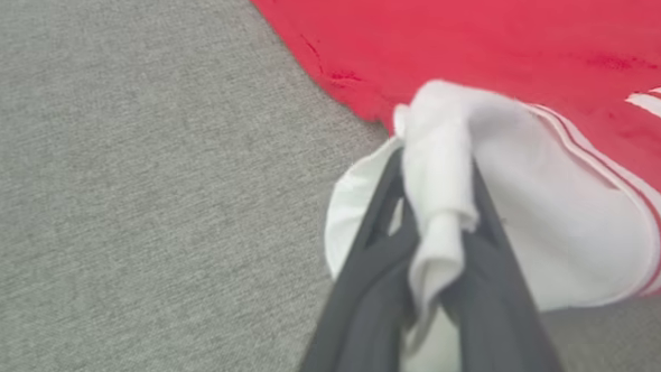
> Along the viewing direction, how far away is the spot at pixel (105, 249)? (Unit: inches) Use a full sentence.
The distance between the lens and the spot at pixel (105, 249) is 8.4in.
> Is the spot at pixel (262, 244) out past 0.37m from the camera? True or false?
False
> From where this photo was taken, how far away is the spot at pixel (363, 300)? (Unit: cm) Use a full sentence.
The estimated depth of the spot at pixel (363, 300) from the camera is 7.3cm.
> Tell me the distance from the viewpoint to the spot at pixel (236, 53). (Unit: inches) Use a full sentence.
The spot at pixel (236, 53) has a depth from the camera of 10.4in.
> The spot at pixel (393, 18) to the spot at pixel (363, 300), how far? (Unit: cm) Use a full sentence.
distance from the spot at pixel (393, 18) to the spot at pixel (363, 300) is roughly 21.8cm
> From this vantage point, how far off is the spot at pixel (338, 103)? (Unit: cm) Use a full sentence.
The spot at pixel (338, 103) is at a depth of 23.8cm.
